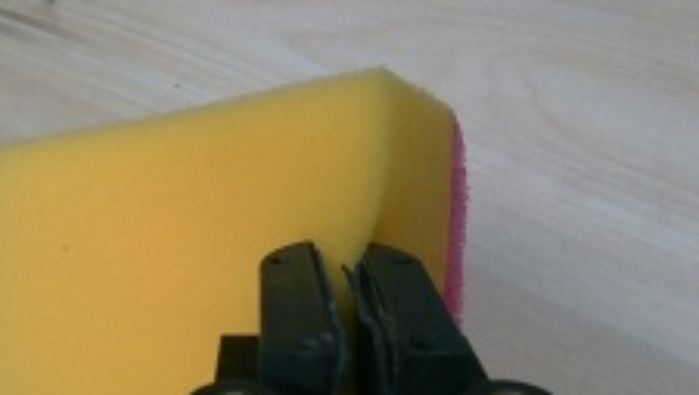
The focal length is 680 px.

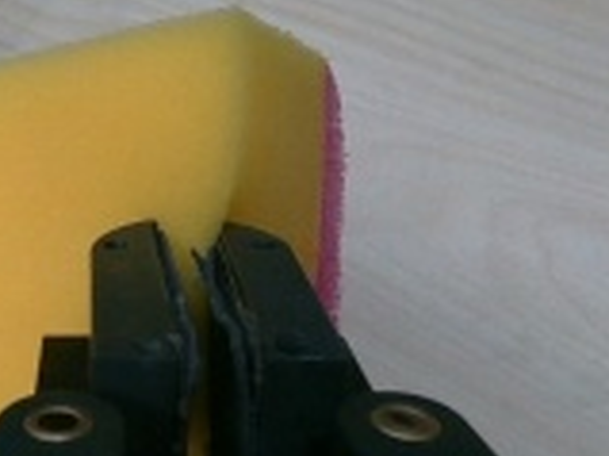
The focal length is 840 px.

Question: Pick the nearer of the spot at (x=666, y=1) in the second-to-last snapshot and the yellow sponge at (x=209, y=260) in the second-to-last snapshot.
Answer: yellow sponge at (x=209, y=260) in the second-to-last snapshot

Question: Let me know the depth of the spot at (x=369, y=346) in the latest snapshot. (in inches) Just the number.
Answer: 9.3

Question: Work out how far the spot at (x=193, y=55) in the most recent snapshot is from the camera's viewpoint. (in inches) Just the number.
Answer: 4.5

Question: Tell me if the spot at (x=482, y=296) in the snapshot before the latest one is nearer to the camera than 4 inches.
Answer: nope

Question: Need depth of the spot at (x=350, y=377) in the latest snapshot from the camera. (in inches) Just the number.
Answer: 3.0

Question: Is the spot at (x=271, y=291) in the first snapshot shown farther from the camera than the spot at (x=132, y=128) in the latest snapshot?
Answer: nope

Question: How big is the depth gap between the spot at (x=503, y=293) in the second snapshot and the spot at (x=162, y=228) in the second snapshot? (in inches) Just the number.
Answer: 5.1

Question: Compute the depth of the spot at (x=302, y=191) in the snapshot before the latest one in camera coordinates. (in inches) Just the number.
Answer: 4.6

